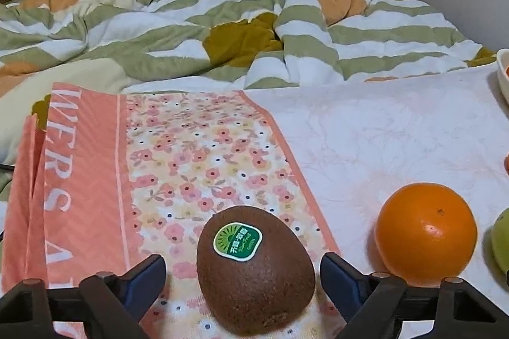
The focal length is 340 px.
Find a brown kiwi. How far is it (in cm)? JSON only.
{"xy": [255, 271], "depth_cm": 13.5}
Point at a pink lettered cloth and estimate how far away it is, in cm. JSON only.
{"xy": [65, 185], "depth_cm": 20.1}
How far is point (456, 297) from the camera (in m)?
0.08
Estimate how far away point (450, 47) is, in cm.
71.0
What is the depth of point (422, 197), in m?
0.15
